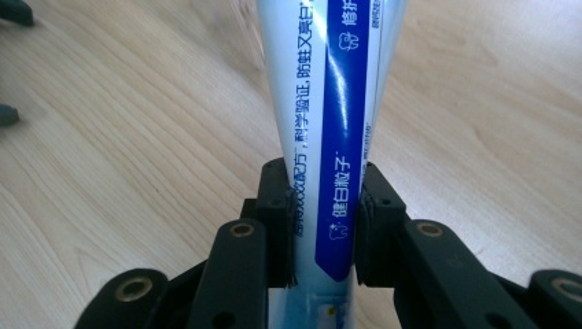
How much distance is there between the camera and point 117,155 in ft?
0.726

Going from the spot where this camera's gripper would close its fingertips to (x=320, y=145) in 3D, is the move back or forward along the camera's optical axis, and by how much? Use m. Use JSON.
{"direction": "back", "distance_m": 0.036}

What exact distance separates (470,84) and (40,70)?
339mm

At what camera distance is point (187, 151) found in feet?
0.704

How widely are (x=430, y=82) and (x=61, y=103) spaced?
285mm

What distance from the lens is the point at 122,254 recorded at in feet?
0.660

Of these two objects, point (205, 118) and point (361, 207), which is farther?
point (205, 118)

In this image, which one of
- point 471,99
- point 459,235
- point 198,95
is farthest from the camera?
point 198,95

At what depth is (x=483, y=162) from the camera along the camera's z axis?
18.7 cm

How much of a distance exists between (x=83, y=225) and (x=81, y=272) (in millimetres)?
32

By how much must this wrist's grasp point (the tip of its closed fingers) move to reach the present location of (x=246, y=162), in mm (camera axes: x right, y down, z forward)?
(-39, -8, 94)

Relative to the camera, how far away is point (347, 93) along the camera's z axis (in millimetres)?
74

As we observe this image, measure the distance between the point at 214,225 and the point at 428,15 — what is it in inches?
8.46

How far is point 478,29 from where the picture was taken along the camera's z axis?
0.211 meters

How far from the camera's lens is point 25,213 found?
8.59 inches

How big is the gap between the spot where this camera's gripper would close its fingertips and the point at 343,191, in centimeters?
3.4

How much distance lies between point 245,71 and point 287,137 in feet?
0.533

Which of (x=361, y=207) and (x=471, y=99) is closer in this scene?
(x=361, y=207)

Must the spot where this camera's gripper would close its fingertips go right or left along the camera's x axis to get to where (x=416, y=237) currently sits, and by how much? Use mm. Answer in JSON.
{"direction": "right", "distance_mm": 20}

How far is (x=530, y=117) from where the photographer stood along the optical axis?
0.191 meters

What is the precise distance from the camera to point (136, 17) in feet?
0.831

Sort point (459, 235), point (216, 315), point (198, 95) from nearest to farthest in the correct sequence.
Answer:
point (216, 315)
point (459, 235)
point (198, 95)

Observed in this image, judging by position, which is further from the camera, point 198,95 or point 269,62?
point 198,95

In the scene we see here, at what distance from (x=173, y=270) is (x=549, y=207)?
0.771 ft

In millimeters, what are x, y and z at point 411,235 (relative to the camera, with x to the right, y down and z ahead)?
(28, 16, 69)

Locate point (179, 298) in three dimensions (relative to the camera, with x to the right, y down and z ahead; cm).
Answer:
(-2.3, 2.8, 6.2)

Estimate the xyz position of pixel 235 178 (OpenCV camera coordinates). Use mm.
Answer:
(-38, 10, 204)
